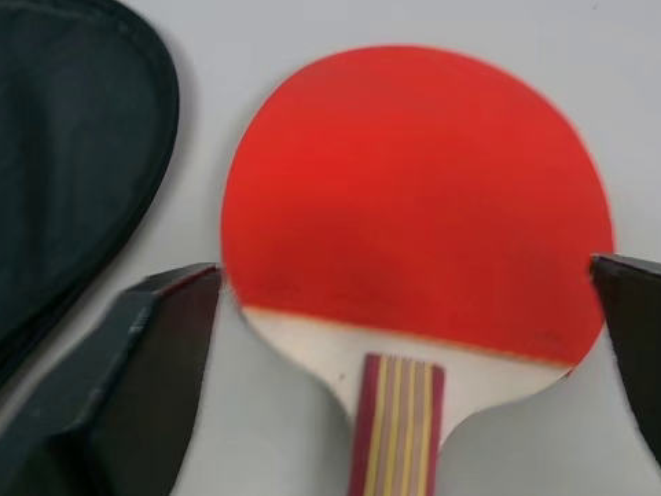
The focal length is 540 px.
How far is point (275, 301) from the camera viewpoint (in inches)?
7.21

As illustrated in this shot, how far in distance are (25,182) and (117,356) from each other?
16.6cm

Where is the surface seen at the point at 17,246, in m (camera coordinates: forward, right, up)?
(0.188, -0.108, 0.001)

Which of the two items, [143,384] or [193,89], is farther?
[193,89]

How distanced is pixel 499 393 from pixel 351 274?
0.203 feet

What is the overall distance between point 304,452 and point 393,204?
9.2cm

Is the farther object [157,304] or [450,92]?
[450,92]

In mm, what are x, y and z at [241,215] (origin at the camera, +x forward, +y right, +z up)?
(195, -32, 12)

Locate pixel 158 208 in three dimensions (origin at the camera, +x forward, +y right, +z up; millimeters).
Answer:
(213, -67, 16)

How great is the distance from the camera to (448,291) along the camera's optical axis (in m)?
0.19

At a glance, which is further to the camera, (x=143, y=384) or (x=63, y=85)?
(x=63, y=85)

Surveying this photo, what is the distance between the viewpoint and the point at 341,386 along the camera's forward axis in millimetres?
173

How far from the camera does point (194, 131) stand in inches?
9.08

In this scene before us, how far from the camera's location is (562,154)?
21.7 cm

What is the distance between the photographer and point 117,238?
0.644 ft

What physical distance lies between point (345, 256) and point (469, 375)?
0.06 m

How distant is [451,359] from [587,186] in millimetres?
92

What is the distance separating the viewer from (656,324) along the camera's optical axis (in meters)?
0.08

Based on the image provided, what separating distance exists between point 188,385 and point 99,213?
0.444 ft

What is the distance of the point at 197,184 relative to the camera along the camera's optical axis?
0.721 feet

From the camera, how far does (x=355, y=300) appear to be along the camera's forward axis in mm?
186
